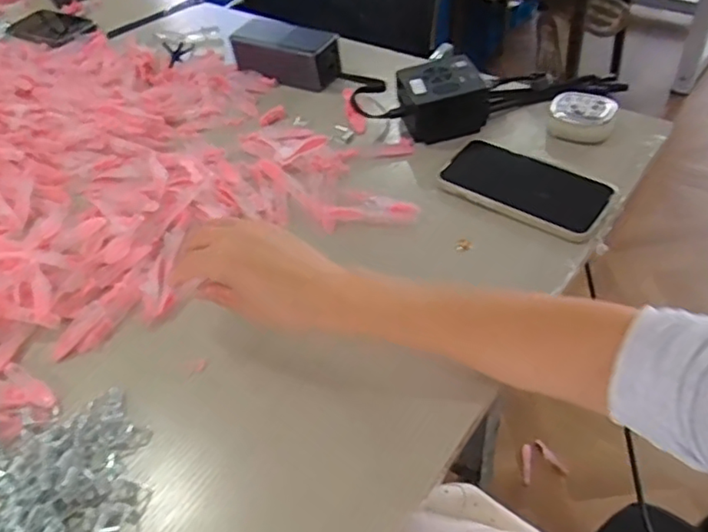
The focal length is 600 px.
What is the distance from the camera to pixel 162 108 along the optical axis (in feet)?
2.183

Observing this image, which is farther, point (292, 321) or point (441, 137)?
point (441, 137)

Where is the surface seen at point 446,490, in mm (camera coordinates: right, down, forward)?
(71, 172, 461)

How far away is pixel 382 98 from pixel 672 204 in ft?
4.044

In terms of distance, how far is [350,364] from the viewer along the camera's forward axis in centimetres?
43.4

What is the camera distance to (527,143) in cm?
58.1

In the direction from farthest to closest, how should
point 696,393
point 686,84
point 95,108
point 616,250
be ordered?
point 686,84 > point 616,250 > point 95,108 > point 696,393

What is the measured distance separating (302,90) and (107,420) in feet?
1.385

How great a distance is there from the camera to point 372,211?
1.732 ft

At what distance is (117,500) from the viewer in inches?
15.10

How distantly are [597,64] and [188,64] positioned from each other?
1485 millimetres

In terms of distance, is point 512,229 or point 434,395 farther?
point 512,229

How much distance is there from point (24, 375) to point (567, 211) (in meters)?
0.449

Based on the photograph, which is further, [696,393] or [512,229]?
[512,229]

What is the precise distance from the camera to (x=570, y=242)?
485 millimetres

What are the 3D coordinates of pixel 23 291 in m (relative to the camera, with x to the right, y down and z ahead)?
(-0.272, 0.021, 0.494)

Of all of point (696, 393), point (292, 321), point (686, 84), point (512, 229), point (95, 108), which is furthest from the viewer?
point (686, 84)

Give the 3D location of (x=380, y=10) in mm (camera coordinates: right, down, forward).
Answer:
(75, -721, 1695)

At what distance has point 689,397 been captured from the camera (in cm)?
30.3

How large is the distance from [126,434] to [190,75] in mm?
467

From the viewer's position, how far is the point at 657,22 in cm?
214.7

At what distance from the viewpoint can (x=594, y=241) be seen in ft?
1.592

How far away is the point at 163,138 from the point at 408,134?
0.872 ft
